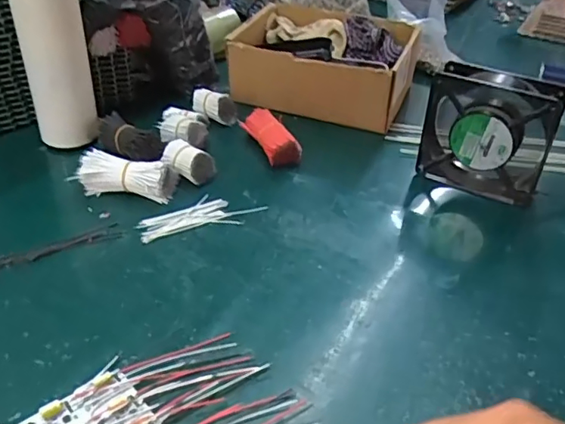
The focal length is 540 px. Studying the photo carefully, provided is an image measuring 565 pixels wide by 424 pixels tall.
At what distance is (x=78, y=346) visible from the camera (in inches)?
15.26

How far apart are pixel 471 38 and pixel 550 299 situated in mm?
691

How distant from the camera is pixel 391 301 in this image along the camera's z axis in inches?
17.07

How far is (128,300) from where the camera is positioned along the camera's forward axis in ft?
1.399

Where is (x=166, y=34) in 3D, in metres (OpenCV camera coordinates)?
(-0.138, -0.211, 0.636)

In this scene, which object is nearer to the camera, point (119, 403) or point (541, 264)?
point (119, 403)

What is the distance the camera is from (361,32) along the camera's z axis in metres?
0.697

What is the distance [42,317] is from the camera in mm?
405

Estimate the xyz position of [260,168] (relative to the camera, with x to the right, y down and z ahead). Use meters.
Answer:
(-0.024, -0.047, 0.583)

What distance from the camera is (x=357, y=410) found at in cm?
35.5

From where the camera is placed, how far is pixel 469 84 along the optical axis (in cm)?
51.3

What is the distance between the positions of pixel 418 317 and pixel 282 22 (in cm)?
46.8

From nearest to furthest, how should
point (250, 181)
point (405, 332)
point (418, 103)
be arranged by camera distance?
point (405, 332) < point (250, 181) < point (418, 103)

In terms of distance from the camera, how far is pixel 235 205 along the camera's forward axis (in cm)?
53.1

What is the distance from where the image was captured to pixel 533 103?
481mm

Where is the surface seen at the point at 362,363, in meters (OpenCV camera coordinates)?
(0.057, 0.108, 0.385)

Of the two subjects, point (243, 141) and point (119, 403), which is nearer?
point (119, 403)

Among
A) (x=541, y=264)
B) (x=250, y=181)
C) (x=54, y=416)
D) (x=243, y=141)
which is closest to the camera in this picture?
(x=54, y=416)

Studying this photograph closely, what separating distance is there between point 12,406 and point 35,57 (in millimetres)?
346

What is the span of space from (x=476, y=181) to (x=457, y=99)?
0.095 metres

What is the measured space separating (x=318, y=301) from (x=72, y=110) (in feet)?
1.113

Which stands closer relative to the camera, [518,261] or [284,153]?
[518,261]

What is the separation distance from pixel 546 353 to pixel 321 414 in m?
0.178
